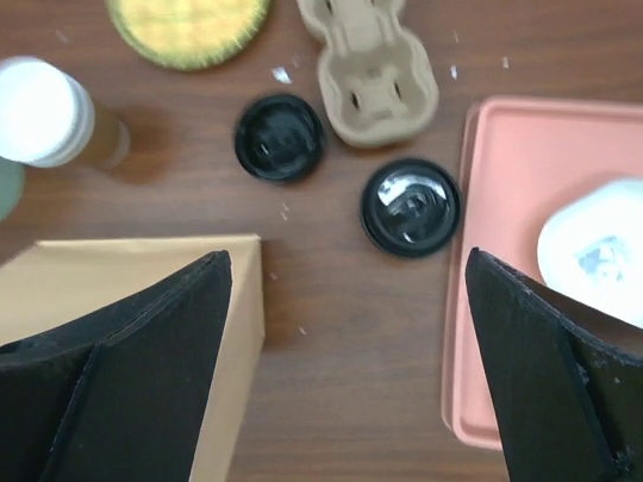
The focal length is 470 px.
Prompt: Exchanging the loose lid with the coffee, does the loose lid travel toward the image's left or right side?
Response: right

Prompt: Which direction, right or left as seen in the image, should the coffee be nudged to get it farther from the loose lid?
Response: right

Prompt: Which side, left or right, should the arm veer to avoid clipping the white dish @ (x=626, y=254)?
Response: left

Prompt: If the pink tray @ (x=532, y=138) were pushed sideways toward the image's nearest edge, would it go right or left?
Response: right

